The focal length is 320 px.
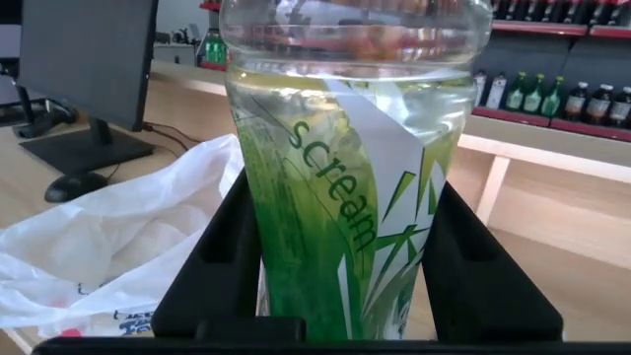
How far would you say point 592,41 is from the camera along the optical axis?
1.423 m

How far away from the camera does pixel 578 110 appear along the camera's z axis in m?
1.351

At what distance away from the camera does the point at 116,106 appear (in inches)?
21.98

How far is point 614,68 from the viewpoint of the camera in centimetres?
141.6

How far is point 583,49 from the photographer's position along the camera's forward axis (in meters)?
1.449

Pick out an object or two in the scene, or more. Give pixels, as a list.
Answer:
- bag (119,246)
- bottle (344,197)

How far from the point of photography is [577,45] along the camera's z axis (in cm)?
145.4

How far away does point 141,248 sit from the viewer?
0.303 meters

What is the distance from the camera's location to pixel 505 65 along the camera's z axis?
164.0 centimetres
